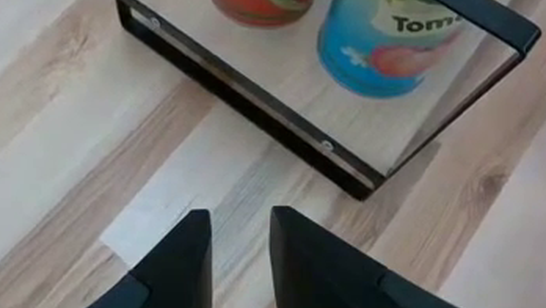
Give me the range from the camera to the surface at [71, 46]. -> around 33.5 cm
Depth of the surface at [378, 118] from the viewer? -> around 29.8 cm
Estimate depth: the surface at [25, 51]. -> around 32.9 cm
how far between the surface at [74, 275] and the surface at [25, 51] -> around 15.9 cm
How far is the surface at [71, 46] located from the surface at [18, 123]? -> around 6.6 cm
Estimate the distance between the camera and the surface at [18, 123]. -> around 31.1 cm
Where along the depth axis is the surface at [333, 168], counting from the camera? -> around 31.7 cm
